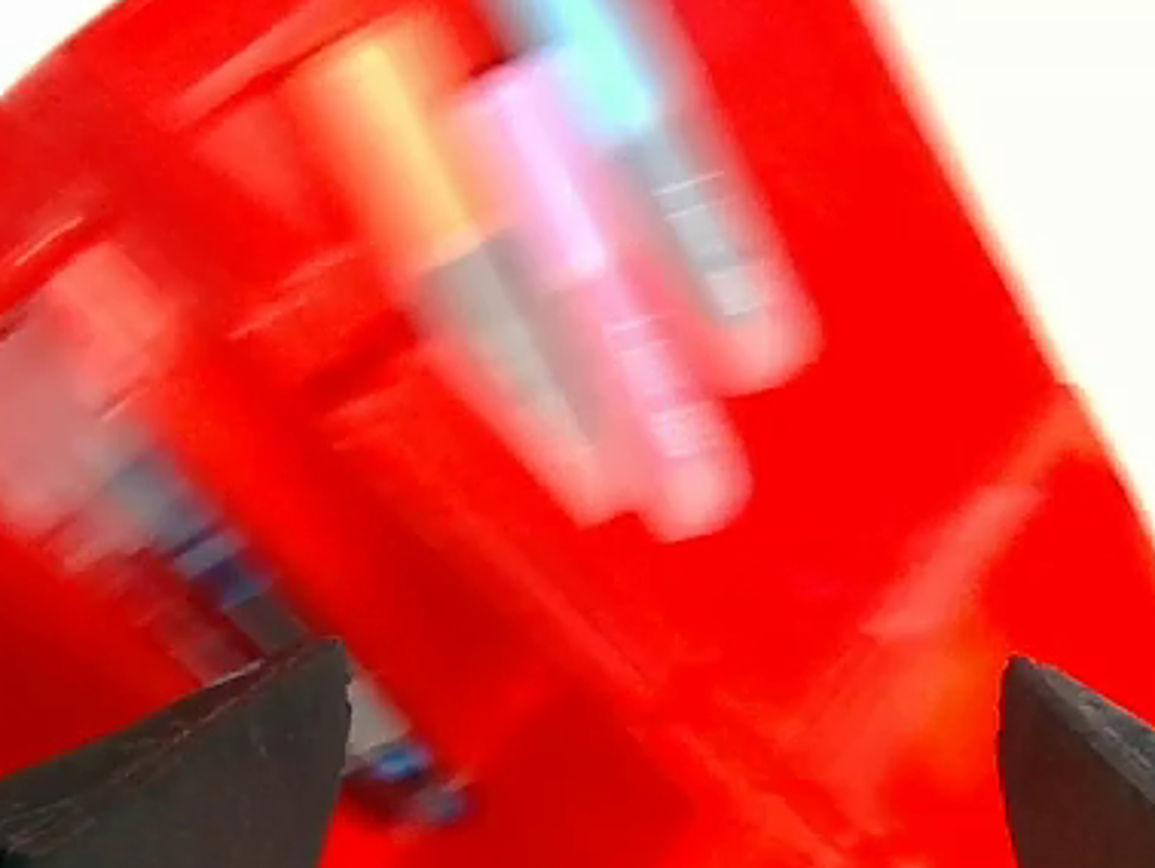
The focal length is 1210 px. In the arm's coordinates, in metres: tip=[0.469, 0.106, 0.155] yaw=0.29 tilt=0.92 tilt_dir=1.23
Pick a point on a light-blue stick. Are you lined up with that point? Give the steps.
Light-blue stick: at (655, 142)
Spot straight below the gripper: (285, 522)
Offset right in the image ≈ 0.084 m
Offset up in the image ≈ 0.085 m
Image right, in the arm's axes = (cos(yaw), sin(yaw)) = (cos(0.29), sin(0.29)) = (0.958, 0.286)
Image up, in the arm's axes = (-sin(yaw), cos(yaw)) = (-0.286, 0.958)
Move = offset right × image right + offset up × image up = 0.084 × (0.958, 0.286) + 0.085 × (-0.286, 0.958) = (0.056, 0.105) m
Goal = tip + move = (0.469, 0.106) + (0.056, 0.105) = (0.525, 0.211) m
Length of the move = √(0.056² + 0.105²) = 0.119 m
Lined up (within 0.02 m)? 0.119 ≥ 0.02, so no
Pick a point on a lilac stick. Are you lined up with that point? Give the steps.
Lilac stick: at (606, 322)
Spot straight below the gripper: (285, 522)
Offset right in the image ≈ 0.070 m
Offset up in the image ≈ 0.043 m
Image right, in the arm's axes = (cos(yaw), sin(yaw)) = (cos(0.29), sin(0.29)) = (0.958, 0.286)
Image up, in the arm's axes = (-sin(yaw), cos(yaw)) = (-0.286, 0.958)
Move = offset right × image right + offset up × image up = 0.070 × (0.958, 0.286) + 0.043 × (-0.286, 0.958) = (0.055, 0.061) m
Goal = tip + move = (0.469, 0.106) + (0.055, 0.061) = (0.524, 0.167) m
Length of the move = √(0.055² + 0.061²) = 0.082 m
Lined up (within 0.02 m)? 0.082 ≥ 0.02, so no
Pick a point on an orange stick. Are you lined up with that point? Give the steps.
Orange stick: at (392, 142)
Spot straight below the gripper: (285, 522)
Offset right in the image ≈ 0.019 m
Offset up in the image ≈ 0.079 m
Image right, in the arm's axes = (cos(yaw), sin(yaw)) = (cos(0.29), sin(0.29)) = (0.958, 0.286)
Image up, in the arm's axes = (-sin(yaw), cos(yaw)) = (-0.286, 0.958)
Move = offset right × image right + offset up × image up = 0.019 × (0.958, 0.286) + 0.079 × (-0.286, 0.958) = (-0.004, 0.081) m
Goal = tip + move = (0.469, 0.106) + (-0.004, 0.081) = (0.465, 0.187) m
Length of the move = √((-0.004)² + 0.081²) = 0.081 m
Lined up (within 0.02 m)? 0.081 ≥ 0.02, so no
